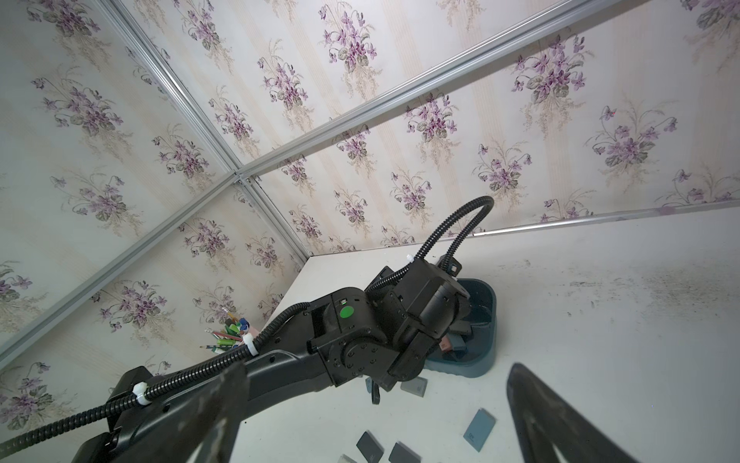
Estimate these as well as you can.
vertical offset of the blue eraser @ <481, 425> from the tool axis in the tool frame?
Down 32.3 centimeters
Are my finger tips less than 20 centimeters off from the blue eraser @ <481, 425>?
No
